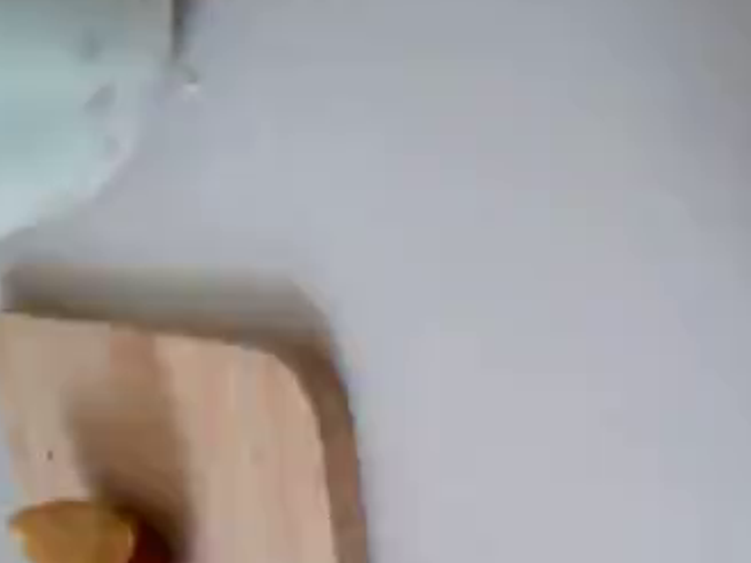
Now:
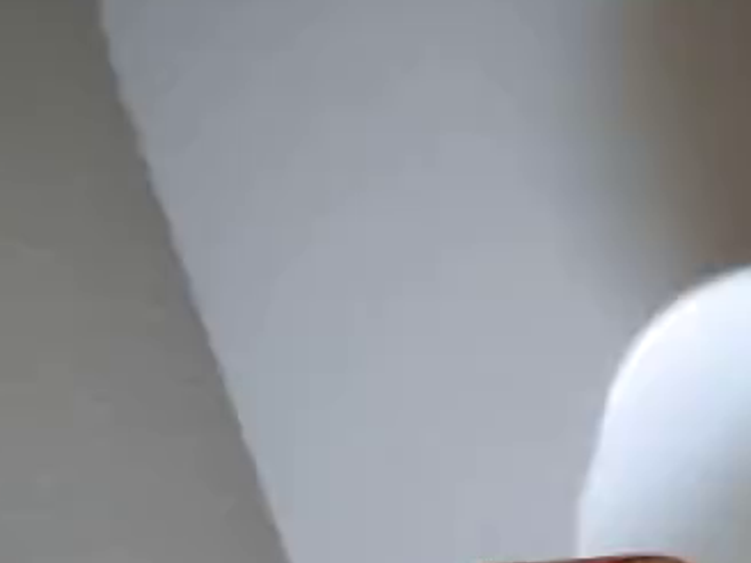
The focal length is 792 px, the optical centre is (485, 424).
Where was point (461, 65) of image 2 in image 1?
out of view
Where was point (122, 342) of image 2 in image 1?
out of view
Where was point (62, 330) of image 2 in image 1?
out of view
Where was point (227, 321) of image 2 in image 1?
out of view
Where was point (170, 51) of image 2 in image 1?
out of view
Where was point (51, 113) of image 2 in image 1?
out of view
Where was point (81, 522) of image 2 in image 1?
out of view
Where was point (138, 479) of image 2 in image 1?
out of view
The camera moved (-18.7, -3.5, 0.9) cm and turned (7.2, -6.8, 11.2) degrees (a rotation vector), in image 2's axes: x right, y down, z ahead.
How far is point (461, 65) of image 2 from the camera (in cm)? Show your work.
Same point in image 1: out of view, so can't triangulate
Depth by eye ≈ 23.6 cm
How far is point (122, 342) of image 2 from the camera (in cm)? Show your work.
Same point in image 1: out of view, so can't triangulate
Depth by eye ≈ 31.9 cm
